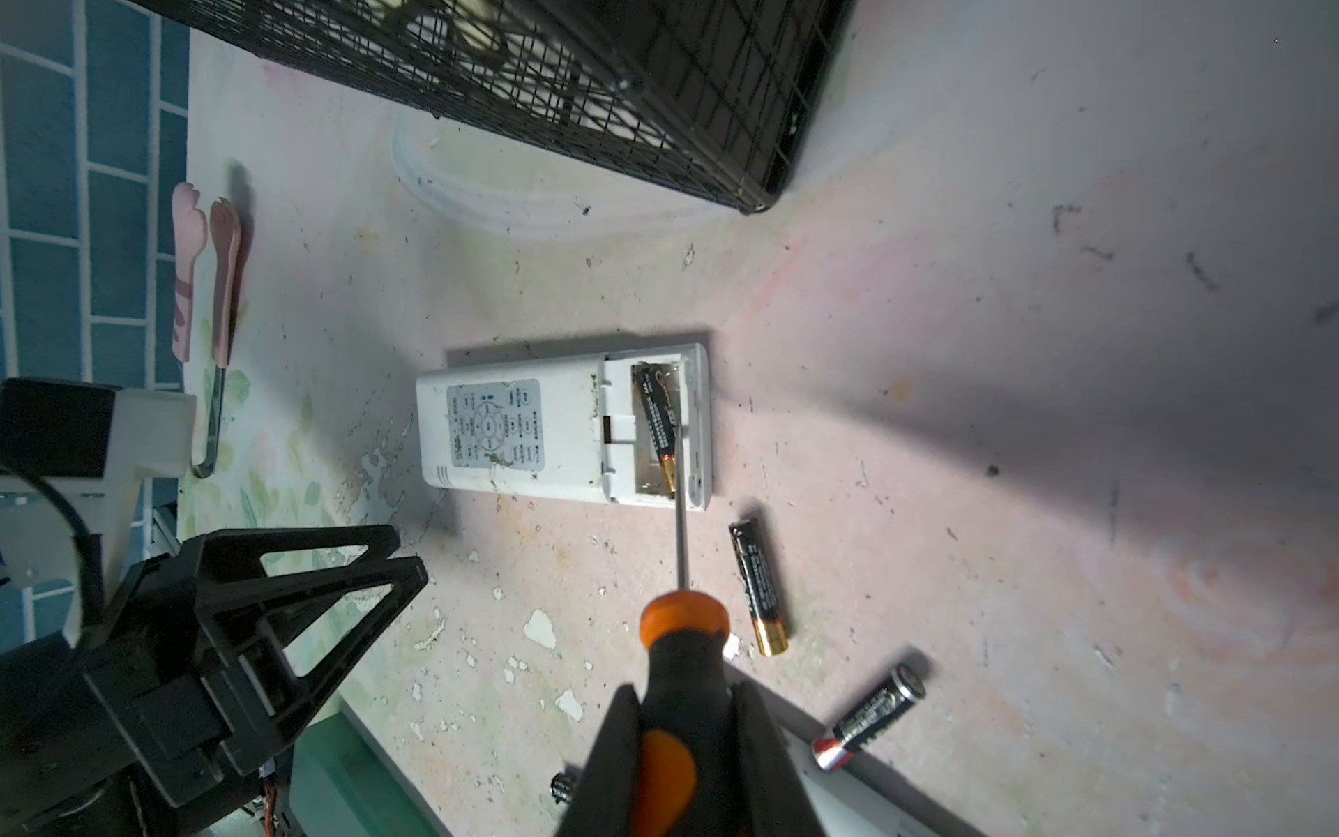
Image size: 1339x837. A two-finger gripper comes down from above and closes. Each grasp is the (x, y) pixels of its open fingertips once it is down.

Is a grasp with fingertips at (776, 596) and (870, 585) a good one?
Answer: No

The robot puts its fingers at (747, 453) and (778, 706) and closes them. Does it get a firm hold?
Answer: Yes

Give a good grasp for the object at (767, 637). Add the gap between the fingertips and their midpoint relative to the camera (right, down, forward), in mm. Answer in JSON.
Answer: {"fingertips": [[724, 586], [807, 575]], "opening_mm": 32, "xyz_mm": [29, 47, 167]}

